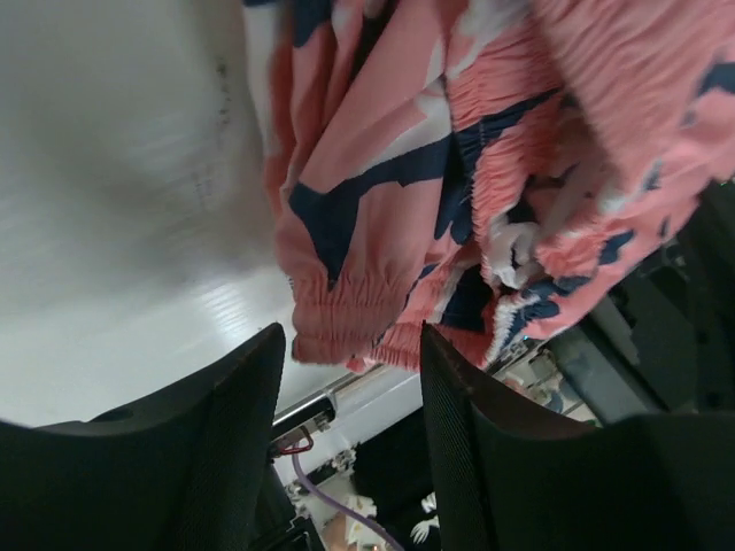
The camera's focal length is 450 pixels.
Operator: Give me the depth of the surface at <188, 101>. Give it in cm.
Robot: 9.4
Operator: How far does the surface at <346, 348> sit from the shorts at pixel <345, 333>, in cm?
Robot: 0.5
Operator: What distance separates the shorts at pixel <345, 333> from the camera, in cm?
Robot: 13.4
